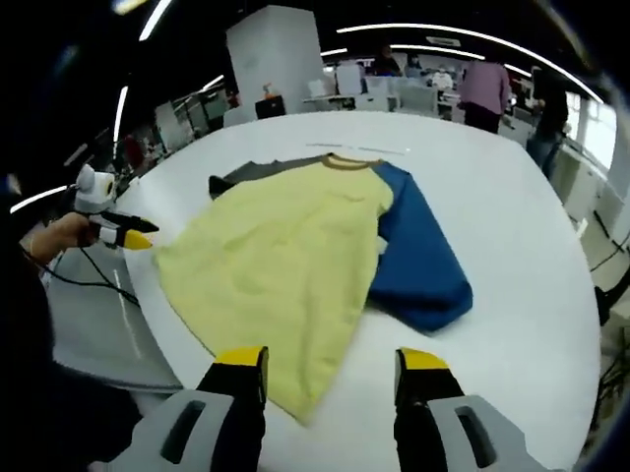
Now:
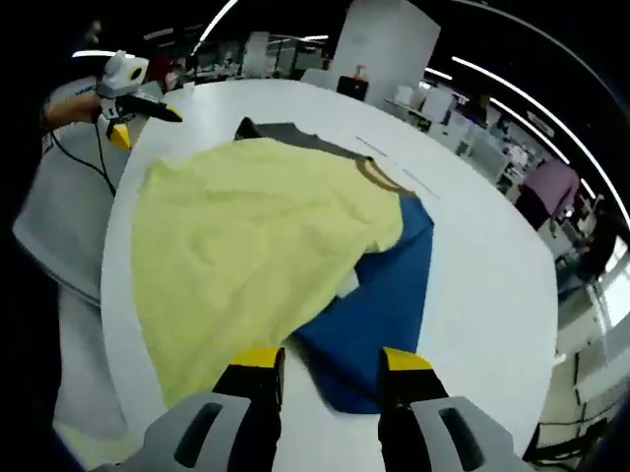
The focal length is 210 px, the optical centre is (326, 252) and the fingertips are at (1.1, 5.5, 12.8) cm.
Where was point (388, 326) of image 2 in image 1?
[428, 256]
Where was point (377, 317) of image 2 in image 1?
[415, 252]
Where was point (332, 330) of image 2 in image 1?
[395, 278]
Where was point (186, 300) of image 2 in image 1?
[265, 329]
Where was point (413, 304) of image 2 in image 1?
[434, 234]
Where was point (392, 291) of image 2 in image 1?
[413, 232]
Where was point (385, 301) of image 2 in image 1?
[413, 240]
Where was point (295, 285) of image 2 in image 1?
[347, 264]
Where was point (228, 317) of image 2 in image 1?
[310, 320]
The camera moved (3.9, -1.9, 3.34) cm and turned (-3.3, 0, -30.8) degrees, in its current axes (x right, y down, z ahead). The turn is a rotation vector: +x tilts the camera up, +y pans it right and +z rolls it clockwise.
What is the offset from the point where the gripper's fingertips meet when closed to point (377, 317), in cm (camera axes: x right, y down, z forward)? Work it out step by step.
Same point in image 1: (415, 252)
Lens distortion: small
With the camera's turn undone = (415, 252) rotated by (3.3, 0, 30.8) degrees = (405, 286)
Parallax in y = 286 - 317 = -31 px
Pixels from centre = 286 - 252 = 34 px
Depth = (focal length · move down - pixels from centre · move ahead) / parallax = (210 · (-1.9) - 34 · 3.34) / (-31) = (-399 - 113.56) / (-31) = -512.56 / (-31) = 16.5 cm
Right of the camera ≈ 4.3 cm
Down from the camera ≈ 5.4 cm
From the fingertips = (right, down, depth) - fingertips = (4.3, 5.4, 16.5) - (1.1, 5.5, 12.8) = (3.2, -0.1, 3.7) cm
If I closed now, would that point be between the fingertips? no
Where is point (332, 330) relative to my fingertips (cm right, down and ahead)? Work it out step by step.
Same point in image 1: (395, 278)
Lens distortion: small
With the camera's turn undone = (395, 278) rotated by (3.3, 0, 30.8) degrees = (375, 298)
Parallax in x = 375 - 332 = 43 px
Pixels from centre = 375 - 326 = 49 px
Depth = (focal length · move right - pixels from centre · move ahead) / parallax = (210 · 3.9 - 49 · 3.34) / 43 = (819 - 163.66) / 43 = 655.34 / 43 = 15.2 cm
Right of the camera ≈ 0.5 cm
Down from the camera ≈ 5.9 cm
From the fingertips = (right, down, depth) - fingertips = (0.5, 5.9, 15.2) - (1.1, 5.5, 12.8) = (-0.6, 0.4, 2.4) cm
If I closed now, would that point be between the fingertips? no
